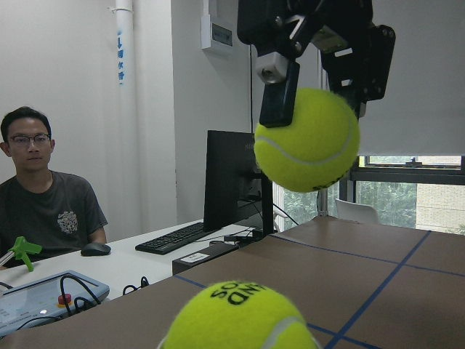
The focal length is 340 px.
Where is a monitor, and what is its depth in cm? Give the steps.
Pixel: (237, 188)
Edge pixels: (238, 221), (242, 133)
Apparent span = √((242 − 238)² + (221 − 133)²) = 88 px
Real span ≈ 31.6 cm
Depth = focal length × real span ÷ apparent span = 340 × 31.6 ÷ 88 = 122.1 cm
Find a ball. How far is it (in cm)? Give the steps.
Pixel: (306, 155)
Edge pixels: (268, 178), (349, 107)
Apparent span = √((349 − 268)² + (178 − 107)²) = 108 px
Real span ≈ 6.7 cm
Depth = focal length × real span ÷ apparent span = 340 × 6.7 ÷ 108 = 21.1 cm
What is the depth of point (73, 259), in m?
1.208
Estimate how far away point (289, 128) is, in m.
0.200
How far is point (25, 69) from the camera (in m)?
2.140
